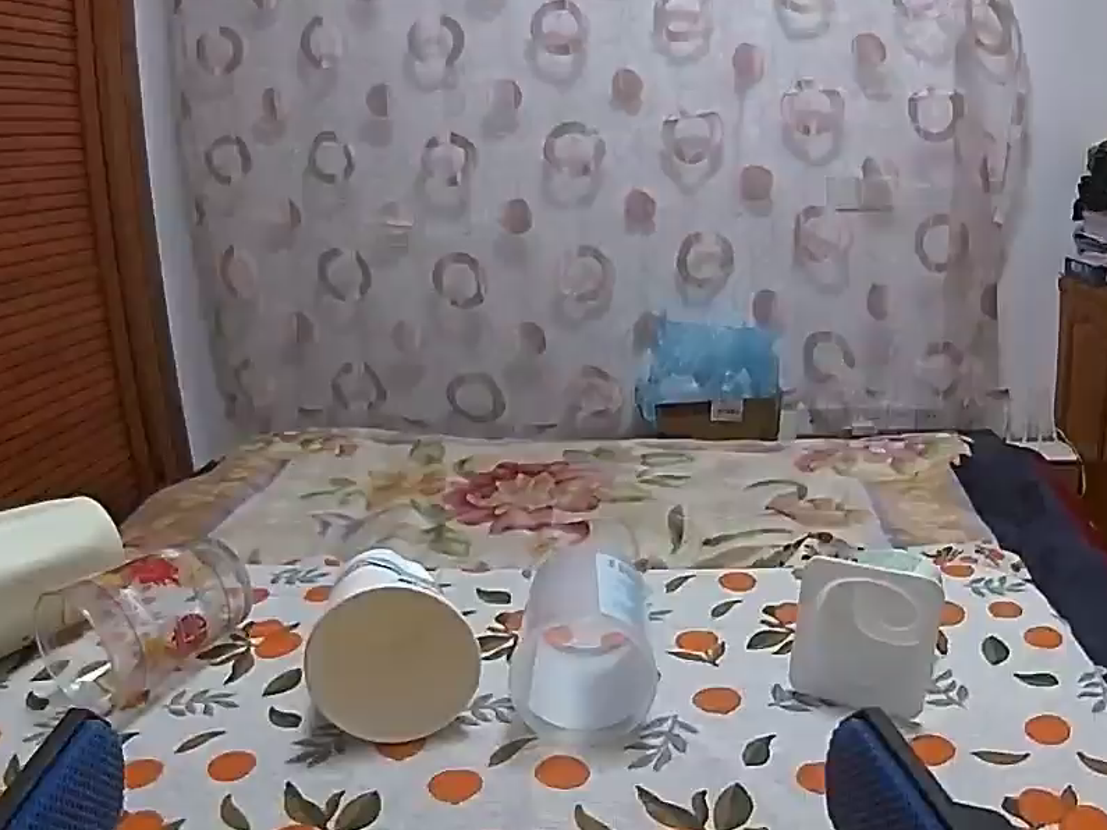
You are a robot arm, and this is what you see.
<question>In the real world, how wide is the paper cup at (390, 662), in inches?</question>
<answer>3 inches</answer>
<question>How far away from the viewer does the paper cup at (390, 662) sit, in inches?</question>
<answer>13 inches</answer>
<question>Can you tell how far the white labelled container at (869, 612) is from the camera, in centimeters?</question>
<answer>32 centimeters</answer>
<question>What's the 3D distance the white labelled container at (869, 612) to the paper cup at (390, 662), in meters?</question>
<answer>0.20 meters</answer>
